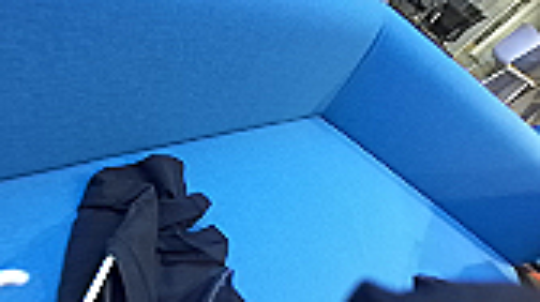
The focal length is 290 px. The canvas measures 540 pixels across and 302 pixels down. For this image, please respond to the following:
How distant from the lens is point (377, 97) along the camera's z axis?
80.4cm

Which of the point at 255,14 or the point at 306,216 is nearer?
the point at 255,14

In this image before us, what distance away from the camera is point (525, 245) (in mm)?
891

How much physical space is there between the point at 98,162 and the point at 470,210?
39.91 inches

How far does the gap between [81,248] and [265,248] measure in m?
0.280

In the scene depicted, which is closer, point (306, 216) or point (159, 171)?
point (159, 171)

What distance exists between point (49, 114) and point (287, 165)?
1.503 ft

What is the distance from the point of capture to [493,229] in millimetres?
898

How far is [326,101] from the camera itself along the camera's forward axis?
823 millimetres

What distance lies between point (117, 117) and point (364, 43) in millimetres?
587

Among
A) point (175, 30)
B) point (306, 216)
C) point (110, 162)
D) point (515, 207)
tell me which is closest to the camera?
point (175, 30)

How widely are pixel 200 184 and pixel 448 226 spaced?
2.592 feet

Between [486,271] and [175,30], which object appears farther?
[486,271]

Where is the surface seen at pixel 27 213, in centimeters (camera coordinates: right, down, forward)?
(-30.9, 7.1, 37.0)

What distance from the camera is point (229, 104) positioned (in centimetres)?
55.9

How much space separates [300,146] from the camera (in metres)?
0.748

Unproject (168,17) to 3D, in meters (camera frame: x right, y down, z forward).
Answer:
(-0.120, -0.175, 0.355)

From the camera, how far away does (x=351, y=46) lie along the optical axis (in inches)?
26.73

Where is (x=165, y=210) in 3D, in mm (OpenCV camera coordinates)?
(-150, 77, 429)

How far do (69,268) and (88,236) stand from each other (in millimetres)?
42

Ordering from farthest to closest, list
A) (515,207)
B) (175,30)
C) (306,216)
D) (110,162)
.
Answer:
(515,207), (306,216), (110,162), (175,30)

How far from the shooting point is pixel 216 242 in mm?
443

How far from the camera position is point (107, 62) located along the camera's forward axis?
350mm
